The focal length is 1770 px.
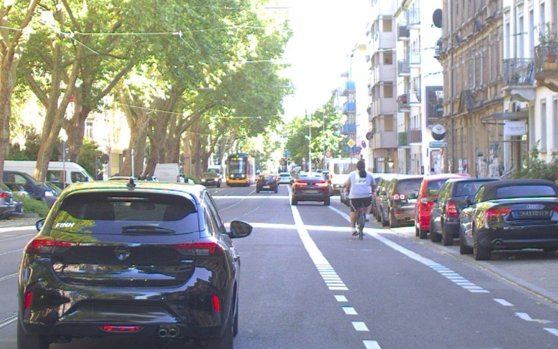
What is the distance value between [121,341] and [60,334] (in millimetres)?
466

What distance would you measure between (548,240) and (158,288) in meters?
18.1

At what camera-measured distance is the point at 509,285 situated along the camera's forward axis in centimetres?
2562

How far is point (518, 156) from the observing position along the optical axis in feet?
251

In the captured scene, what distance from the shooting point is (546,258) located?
3166 centimetres

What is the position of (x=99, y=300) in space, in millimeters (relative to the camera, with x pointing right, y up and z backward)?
(-1327, -925, -13108)

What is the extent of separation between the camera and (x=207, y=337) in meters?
13.2

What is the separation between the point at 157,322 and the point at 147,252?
1.76 ft

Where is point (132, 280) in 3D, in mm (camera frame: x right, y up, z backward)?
(-1083, -783, -13103)

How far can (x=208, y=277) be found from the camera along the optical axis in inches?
515

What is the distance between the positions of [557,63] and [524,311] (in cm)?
4048

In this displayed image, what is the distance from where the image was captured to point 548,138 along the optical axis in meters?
69.5

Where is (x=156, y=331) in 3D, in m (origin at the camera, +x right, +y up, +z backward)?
(-0.89, -1.14, -12.93)

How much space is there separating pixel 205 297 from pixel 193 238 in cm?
45

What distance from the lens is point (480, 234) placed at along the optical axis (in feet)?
110

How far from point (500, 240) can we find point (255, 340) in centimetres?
1483

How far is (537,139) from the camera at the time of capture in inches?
2841

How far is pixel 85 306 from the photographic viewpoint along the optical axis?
13153 millimetres
